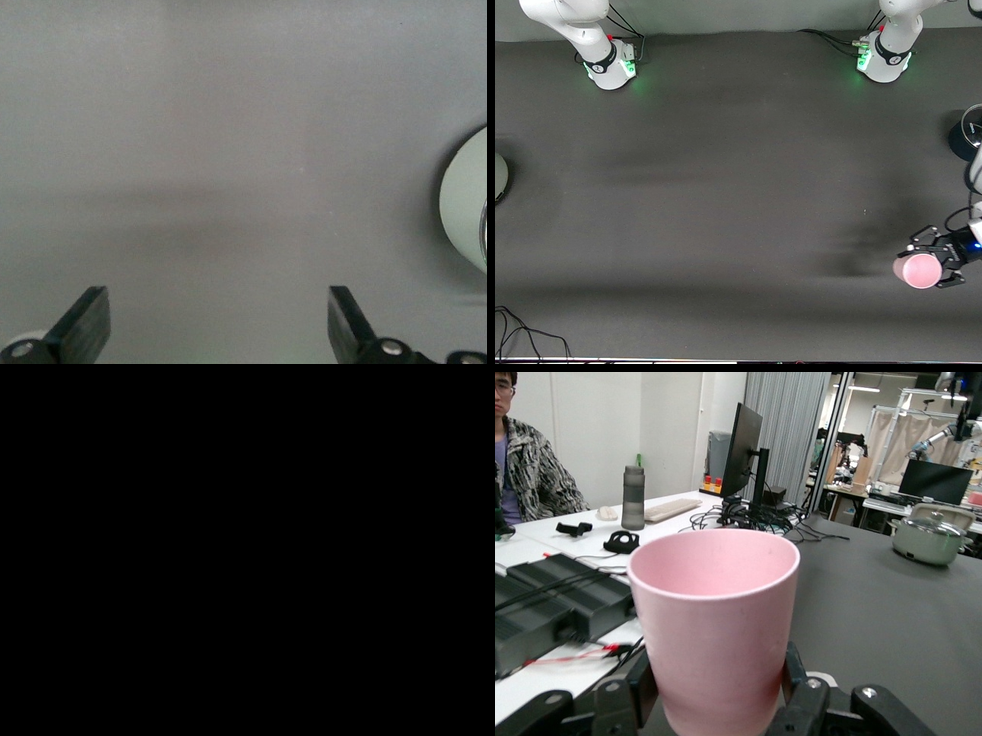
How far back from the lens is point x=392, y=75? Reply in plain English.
Maybe 53.9 centimetres.
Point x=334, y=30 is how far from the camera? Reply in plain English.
The depth is 52.6 centimetres.
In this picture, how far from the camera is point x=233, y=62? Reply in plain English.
Around 54.4 centimetres.
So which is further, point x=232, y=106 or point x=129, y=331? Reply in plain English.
Point x=129, y=331 sits farther back.
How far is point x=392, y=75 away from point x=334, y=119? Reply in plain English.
About 10.4 centimetres.
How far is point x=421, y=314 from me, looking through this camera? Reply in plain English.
Point x=421, y=314 sits about 64.0 centimetres away.
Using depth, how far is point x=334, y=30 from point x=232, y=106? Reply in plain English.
My estimate is 18.3 centimetres.
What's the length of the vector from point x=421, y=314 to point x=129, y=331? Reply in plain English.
Around 51.0 centimetres.
